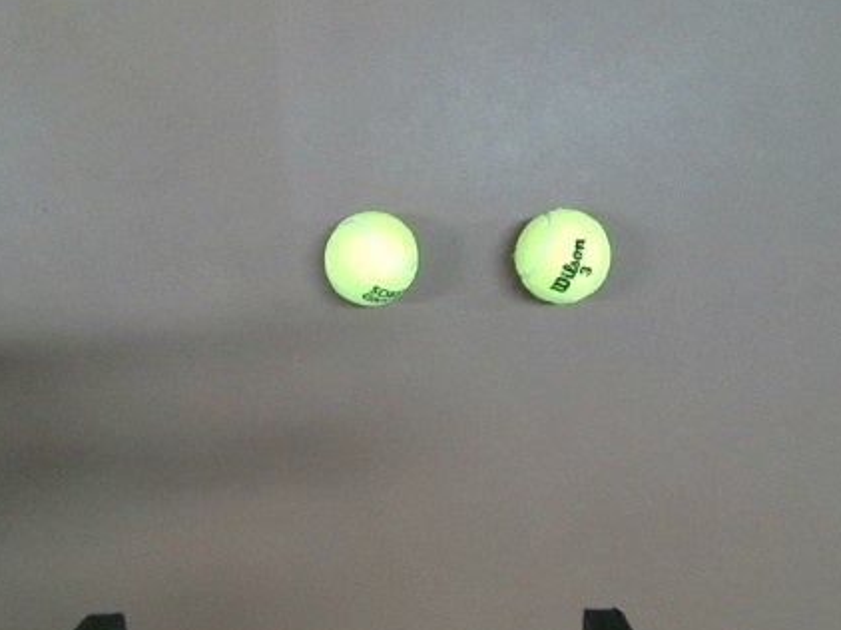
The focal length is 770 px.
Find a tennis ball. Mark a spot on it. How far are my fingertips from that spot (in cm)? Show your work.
Where the fingertips would meet: at (356, 625), depth ≈ 16.4 cm
Tennis ball: at (369, 260), depth ≈ 53.2 cm
Ahead = object depth - fingertip depth = 53.2 - 16.4 = 36.8 cm
Right of the fingertips ≈ -1.5 cm
Down from the fingertips ≈ -11.8 cm
Total distance = √(ahead² + right² + down²) = √(36.8² + (-1.5)² + (-11.8)²) = 38.7 cm
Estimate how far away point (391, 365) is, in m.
0.606
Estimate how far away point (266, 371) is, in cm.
60.8
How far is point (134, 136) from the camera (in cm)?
57.7
